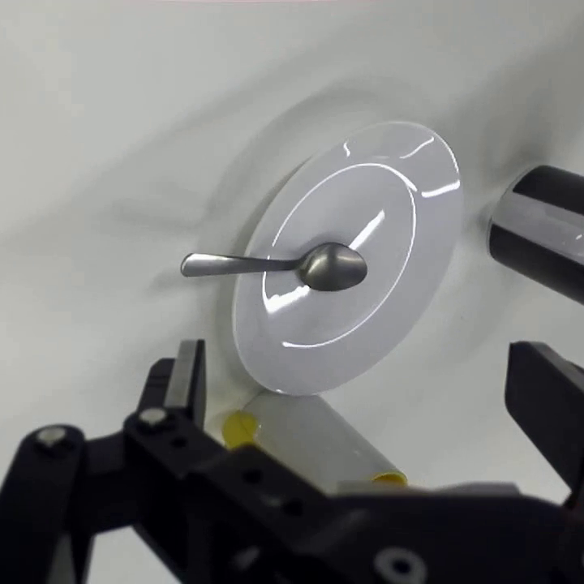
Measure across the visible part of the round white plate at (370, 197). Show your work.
Physical size ≈ 18.9 cm
Opposite edges: (260, 383), (432, 132)
Apparent size = sqrt((432 - 260)^2 + (383 - 132)^2) = 304 px
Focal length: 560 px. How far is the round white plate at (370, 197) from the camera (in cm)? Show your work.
Distance from the camera = focal length * physical size / apparent size = 560 * 18.9 / 304 = 34.8 cm
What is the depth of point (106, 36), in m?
0.224
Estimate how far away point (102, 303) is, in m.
0.281
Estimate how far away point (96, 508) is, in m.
0.108
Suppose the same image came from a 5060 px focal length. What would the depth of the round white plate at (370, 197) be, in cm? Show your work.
Distance from the camera = focal length * physical size / apparent size = 5060 * 18.9 / 304 = 314.6 cm
